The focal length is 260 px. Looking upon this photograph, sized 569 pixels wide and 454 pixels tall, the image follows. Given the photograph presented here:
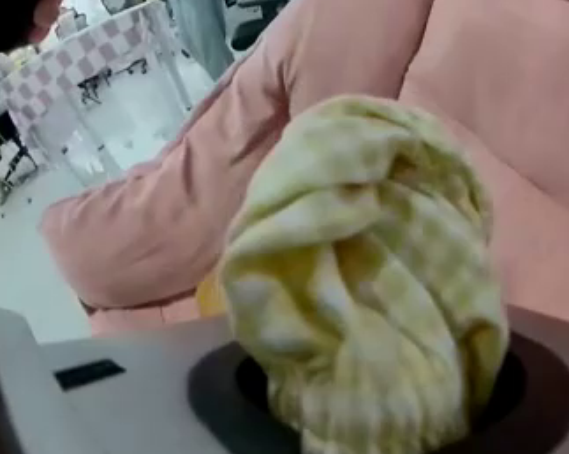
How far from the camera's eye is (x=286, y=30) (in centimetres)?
25.2

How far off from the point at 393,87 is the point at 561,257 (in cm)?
23.9

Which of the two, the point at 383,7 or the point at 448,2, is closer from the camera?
the point at 448,2

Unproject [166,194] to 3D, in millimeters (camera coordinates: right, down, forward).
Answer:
(-142, -34, 332)

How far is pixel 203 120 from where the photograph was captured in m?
0.319

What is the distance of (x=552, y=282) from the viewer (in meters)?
0.113

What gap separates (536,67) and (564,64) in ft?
0.068

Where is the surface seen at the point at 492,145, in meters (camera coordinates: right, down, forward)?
(0.159, -0.060, 0.156)

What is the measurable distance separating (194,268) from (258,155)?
161mm

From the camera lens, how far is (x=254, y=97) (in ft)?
0.965

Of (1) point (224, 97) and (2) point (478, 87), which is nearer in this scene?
(2) point (478, 87)

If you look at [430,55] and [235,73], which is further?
[235,73]

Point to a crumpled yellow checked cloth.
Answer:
(363, 280)

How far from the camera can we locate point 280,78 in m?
0.275

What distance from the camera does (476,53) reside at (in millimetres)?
138

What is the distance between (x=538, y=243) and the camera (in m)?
0.125

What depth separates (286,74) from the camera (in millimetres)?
270

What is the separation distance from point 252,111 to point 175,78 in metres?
1.481
